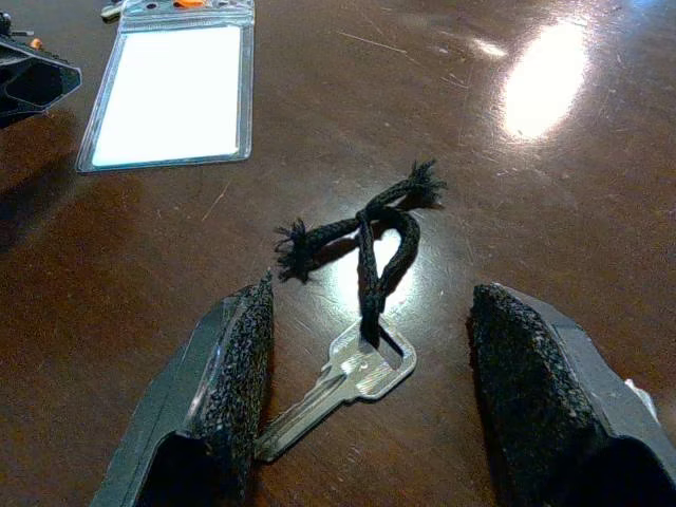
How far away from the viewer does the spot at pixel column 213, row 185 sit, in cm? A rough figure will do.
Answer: 15 cm
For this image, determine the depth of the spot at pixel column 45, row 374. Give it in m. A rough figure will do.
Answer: 0.11 m
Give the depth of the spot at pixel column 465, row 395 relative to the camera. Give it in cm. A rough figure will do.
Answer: 11 cm
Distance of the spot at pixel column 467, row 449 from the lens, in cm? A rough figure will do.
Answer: 10 cm
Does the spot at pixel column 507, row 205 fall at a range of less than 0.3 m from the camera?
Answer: yes
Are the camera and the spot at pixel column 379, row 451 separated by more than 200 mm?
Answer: no
